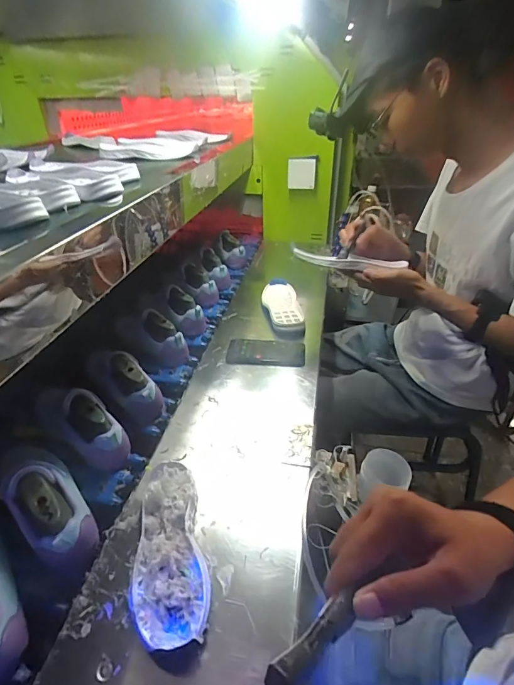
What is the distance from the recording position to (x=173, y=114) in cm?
232.2

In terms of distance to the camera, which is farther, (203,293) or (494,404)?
(203,293)

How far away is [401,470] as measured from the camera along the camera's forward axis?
0.598 metres

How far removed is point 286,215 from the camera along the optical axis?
1.362m

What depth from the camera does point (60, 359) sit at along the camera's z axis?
2.398 ft

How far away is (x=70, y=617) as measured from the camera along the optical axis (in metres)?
0.415

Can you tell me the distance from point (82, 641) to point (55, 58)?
165.2cm

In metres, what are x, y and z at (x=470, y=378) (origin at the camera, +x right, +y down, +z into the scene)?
(0.440, 0.073, 0.793)

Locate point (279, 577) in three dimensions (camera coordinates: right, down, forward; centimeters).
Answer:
(2.6, 27.0, 44.2)

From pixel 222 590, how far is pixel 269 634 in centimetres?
6.6

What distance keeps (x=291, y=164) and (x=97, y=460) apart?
3.155ft

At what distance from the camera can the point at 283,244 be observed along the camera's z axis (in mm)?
1328

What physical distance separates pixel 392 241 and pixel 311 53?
61.4 centimetres

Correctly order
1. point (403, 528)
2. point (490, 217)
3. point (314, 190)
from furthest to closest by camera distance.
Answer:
point (314, 190)
point (490, 217)
point (403, 528)

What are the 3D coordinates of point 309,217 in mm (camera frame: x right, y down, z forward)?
(187, -443, 1368)

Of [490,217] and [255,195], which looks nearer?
[490,217]

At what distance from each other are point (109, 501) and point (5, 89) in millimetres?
1397

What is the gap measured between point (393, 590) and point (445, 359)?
2.191ft

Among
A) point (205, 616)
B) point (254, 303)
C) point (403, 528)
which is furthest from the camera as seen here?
point (254, 303)

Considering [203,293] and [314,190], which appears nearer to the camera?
[203,293]

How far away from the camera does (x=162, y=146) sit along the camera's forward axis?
102.5 centimetres

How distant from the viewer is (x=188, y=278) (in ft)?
3.404

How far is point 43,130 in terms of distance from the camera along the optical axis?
4.301ft
